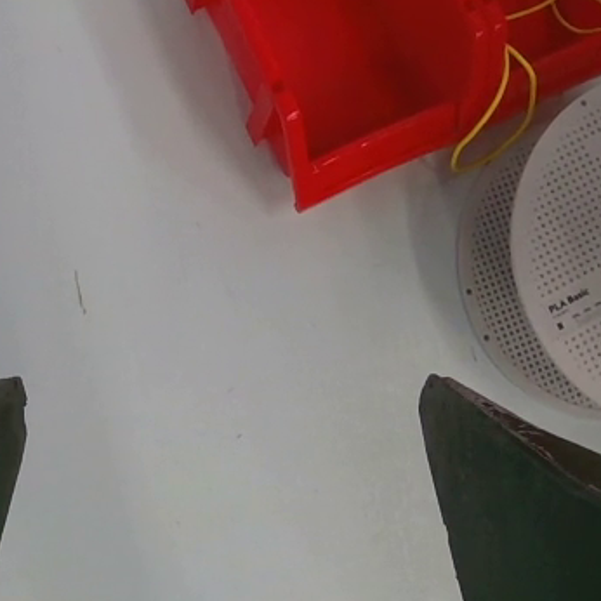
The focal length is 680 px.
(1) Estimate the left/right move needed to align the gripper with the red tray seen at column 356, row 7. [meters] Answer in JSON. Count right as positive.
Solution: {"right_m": 0.082}
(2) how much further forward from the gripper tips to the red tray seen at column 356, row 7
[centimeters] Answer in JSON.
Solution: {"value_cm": 33.0}
